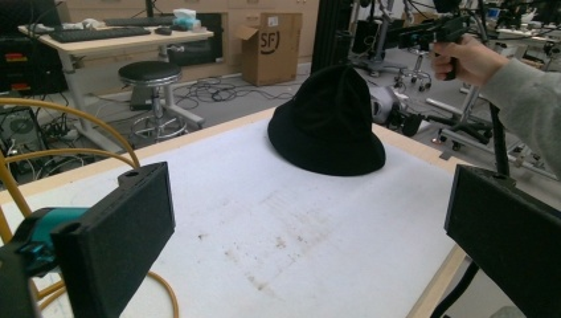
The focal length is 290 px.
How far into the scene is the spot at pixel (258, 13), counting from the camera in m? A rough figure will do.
2.9
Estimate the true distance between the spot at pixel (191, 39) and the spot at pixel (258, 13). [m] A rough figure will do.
1.5
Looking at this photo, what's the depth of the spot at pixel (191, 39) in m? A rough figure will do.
1.6
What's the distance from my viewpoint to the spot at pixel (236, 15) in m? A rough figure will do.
2.8
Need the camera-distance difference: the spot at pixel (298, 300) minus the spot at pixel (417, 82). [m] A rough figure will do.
-3.0
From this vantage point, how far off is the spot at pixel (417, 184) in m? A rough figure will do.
0.6
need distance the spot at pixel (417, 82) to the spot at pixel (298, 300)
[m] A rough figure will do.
3.6
